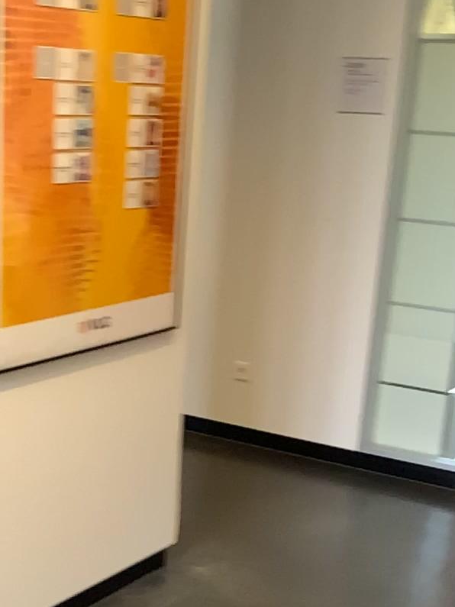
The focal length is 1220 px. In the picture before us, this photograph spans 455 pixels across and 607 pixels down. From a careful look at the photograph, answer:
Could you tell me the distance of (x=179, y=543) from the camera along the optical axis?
169 inches

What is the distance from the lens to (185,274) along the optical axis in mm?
5055

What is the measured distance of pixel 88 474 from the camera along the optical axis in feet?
12.0

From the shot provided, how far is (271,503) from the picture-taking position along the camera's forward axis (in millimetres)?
4797

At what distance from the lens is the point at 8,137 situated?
3100mm

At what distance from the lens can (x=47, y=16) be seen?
3.16 metres

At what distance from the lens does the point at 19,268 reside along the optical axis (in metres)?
3.22

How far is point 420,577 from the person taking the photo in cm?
415
